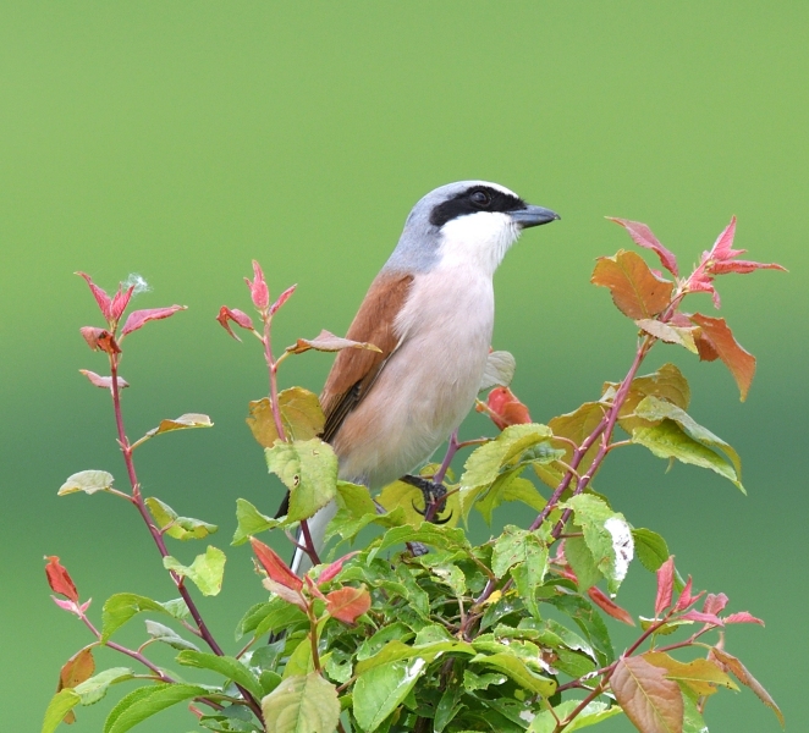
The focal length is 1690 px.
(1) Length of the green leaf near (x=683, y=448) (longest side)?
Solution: About 3.8 centimetres.
